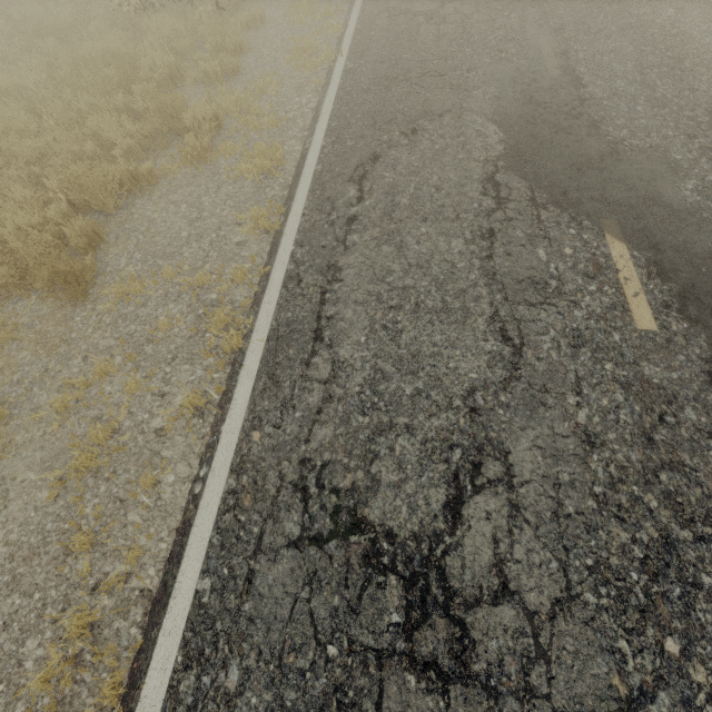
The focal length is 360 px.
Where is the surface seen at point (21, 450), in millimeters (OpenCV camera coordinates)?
(-3105, 873, 3307)

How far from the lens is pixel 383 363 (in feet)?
10.8

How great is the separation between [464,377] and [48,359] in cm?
430

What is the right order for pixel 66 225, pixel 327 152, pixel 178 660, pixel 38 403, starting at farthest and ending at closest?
pixel 327 152 > pixel 66 225 > pixel 38 403 > pixel 178 660

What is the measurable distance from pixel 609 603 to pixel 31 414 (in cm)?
491

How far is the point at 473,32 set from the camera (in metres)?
6.75

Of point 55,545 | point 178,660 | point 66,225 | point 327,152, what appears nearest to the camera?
point 178,660

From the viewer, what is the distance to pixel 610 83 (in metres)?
5.49

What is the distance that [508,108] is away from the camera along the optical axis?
5.30 metres

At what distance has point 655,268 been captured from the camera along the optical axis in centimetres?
359

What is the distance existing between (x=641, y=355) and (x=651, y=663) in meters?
2.21

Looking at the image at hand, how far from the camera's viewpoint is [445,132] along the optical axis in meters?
5.11

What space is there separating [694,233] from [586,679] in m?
4.30

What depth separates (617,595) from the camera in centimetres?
227

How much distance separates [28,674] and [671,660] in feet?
13.5

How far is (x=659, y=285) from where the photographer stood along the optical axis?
3.48 m

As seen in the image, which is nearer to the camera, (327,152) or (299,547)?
(299,547)

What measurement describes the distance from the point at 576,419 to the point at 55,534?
4.34 m

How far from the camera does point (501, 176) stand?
4500mm

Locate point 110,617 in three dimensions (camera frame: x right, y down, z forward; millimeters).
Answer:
(-1781, 1902, 2584)

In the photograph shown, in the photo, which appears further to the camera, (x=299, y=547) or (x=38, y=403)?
(x=38, y=403)

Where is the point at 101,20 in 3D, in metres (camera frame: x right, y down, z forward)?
(-6.04, -7.97, 8.46)
